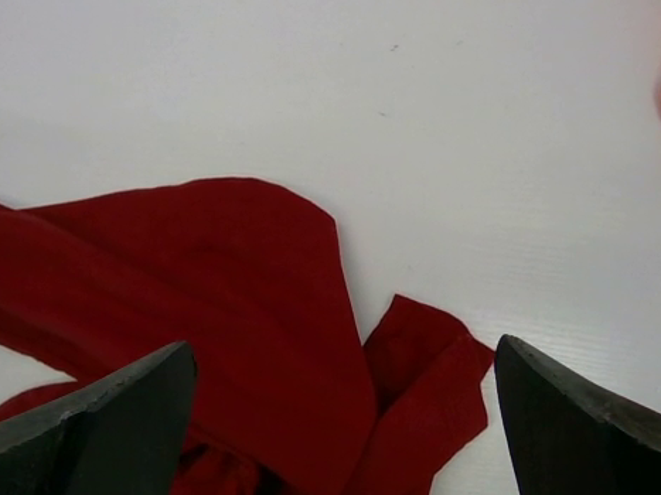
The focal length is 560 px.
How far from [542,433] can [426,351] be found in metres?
0.211

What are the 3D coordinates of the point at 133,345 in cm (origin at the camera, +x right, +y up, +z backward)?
(-10.6, -5.4, -30.6)

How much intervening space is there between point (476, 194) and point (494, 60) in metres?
0.098

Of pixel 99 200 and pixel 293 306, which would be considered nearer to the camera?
pixel 293 306

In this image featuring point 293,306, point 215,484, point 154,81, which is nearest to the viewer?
point 215,484

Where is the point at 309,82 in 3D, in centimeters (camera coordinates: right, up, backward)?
(-1.4, 11.1, -38.6)

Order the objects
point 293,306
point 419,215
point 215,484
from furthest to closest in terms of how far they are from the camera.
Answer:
point 419,215
point 293,306
point 215,484

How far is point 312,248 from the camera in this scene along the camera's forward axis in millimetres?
331

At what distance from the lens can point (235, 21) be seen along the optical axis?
1.328 ft

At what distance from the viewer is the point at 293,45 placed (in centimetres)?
39.5

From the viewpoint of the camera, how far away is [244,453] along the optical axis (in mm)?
257

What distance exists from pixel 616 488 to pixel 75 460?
83 mm

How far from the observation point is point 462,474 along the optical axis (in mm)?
307

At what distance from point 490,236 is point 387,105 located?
112 millimetres

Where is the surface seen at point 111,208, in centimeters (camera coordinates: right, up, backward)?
(-13.6, 2.4, -35.8)

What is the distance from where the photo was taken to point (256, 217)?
0.340 metres

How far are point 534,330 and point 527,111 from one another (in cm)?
14.5

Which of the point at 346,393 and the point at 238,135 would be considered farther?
the point at 238,135

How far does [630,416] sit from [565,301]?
25.9cm

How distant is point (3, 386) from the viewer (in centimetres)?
34.8

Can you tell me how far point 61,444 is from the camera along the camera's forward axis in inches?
3.36

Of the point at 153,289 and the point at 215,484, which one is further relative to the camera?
the point at 153,289

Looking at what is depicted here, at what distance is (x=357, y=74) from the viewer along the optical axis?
384 mm
